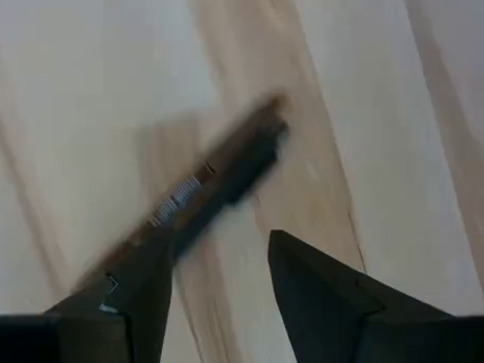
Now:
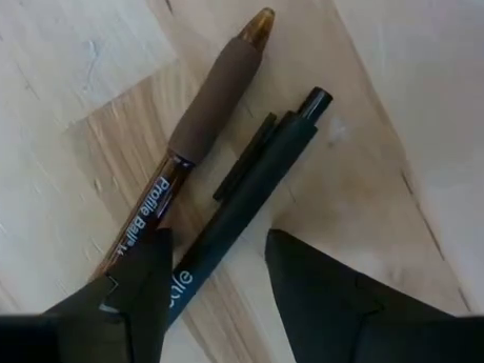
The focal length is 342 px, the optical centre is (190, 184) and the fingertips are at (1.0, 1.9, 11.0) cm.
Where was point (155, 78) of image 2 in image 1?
[201, 116]
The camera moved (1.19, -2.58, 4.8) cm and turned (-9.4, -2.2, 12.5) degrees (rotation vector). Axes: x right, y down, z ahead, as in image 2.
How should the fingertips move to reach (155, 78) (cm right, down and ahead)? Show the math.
Match in image 1: (201, 116)
Lens distortion: small
Without the rotation = (201, 116) rotated by (9.4, 2.2, -12.5) degrees = (193, 53)
Shift in x = 193 − 155 = 38 px
Pixels from centre = 193 − 190 = 3 px
Depth = (focal length × move right − pixels from centre × move ahead) ÷ shift = (342 × 1.19 − 3 × 4.8) ÷ 38 = (406.98 − 14.4) ÷ 38 = 392.58 ÷ 38 = 10.3 cm
Right of the camera = (x − centre x) × depth ÷ focal length = (155 − 190) × 10.3 ÷ 342 = -1.1 cm
Down from the camera = (y − centre y) × depth ÷ focal length = (78 − 184) × 10.3 ÷ 342 = -3.2 cm
Offset = (right, down, depth) − fingertips = (-1.1, -3.2, 10.3) − (1.0, 1.9, 11.0) = (-2.1, -5.1, -0.7) cm
Between the fingers? no
